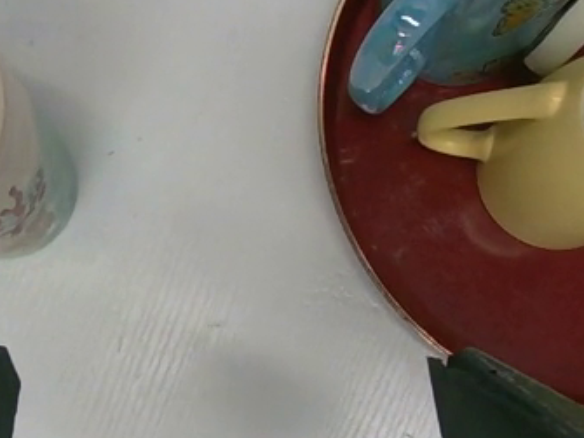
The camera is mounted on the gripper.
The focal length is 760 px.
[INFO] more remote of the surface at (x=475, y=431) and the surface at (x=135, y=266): The surface at (x=135, y=266)
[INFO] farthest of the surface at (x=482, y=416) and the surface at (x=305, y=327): The surface at (x=305, y=327)
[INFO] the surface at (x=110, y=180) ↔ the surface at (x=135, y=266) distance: 5 centimeters
